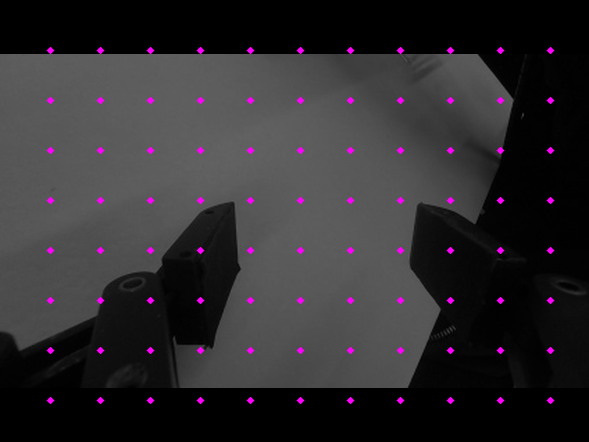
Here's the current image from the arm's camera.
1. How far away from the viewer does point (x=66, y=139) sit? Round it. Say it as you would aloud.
thirteen centimetres
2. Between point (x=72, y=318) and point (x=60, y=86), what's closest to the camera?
point (x=72, y=318)
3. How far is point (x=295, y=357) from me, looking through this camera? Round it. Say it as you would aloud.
fourteen centimetres
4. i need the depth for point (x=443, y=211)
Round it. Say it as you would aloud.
ten centimetres
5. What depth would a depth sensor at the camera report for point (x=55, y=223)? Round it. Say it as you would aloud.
twelve centimetres
